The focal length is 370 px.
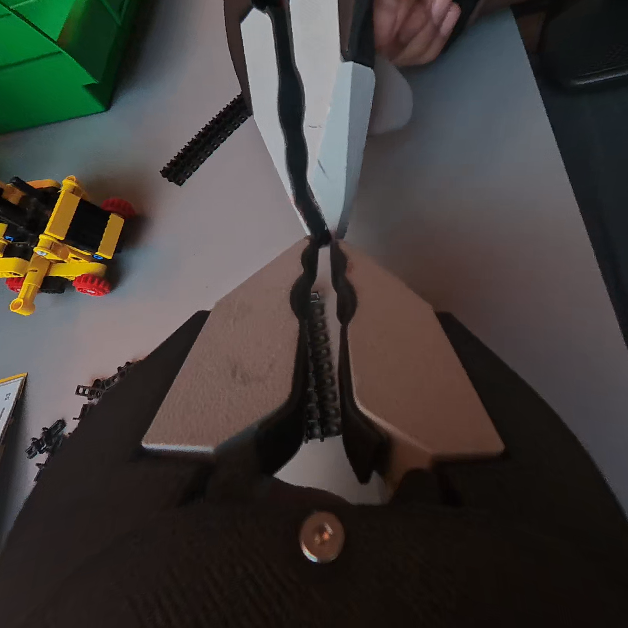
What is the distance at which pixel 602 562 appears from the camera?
54 mm

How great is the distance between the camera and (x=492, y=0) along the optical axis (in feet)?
0.591

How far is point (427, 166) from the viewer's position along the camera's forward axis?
186 millimetres

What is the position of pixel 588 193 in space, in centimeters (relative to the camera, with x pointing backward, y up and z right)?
(-25.5, 9.0, 20.0)

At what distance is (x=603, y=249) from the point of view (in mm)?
251

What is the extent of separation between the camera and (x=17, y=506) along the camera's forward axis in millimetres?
192

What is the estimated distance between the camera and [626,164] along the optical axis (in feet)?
0.814

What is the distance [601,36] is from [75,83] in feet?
1.196

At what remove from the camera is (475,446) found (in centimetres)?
6.7

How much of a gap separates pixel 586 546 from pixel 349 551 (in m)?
0.034

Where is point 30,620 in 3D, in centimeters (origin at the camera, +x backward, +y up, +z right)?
(-4.8, -3.4, -3.2)

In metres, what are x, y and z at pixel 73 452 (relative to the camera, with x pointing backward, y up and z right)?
(-0.068, -0.023, -0.041)

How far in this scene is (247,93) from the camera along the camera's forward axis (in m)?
0.161

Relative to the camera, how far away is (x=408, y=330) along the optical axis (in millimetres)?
90
